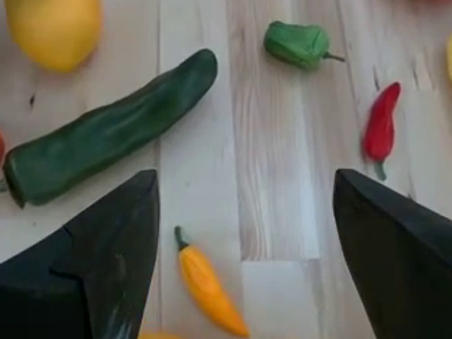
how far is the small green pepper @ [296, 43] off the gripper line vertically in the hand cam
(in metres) up by 0.004 m
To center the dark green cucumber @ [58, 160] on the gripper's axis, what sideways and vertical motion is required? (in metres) left by 0.086 m / down by 0.043 m
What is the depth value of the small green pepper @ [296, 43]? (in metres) 0.261 m
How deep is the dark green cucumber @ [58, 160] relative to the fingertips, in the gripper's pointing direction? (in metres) 0.104 m
